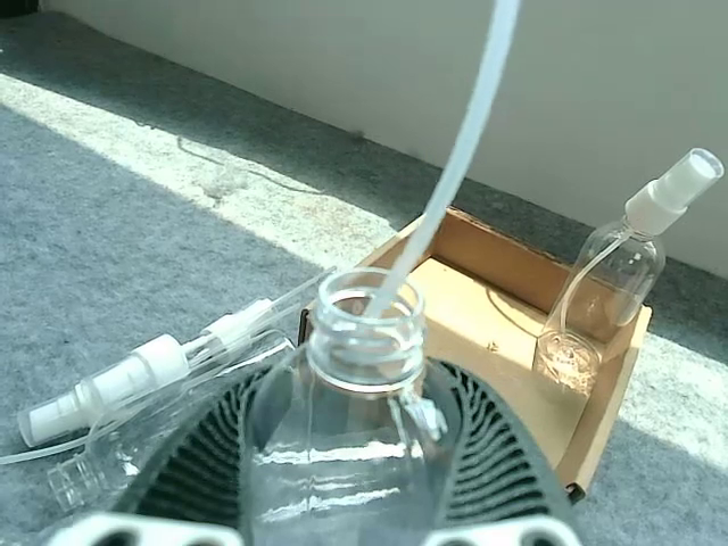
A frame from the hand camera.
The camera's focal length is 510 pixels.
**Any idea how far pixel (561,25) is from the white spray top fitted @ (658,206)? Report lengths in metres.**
0.211 metres

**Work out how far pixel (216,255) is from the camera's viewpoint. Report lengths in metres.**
0.345 metres

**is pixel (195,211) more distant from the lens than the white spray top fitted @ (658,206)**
yep

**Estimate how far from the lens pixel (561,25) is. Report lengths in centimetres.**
38.8 centimetres

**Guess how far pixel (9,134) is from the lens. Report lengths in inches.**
16.4 inches

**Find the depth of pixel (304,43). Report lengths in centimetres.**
49.4 centimetres

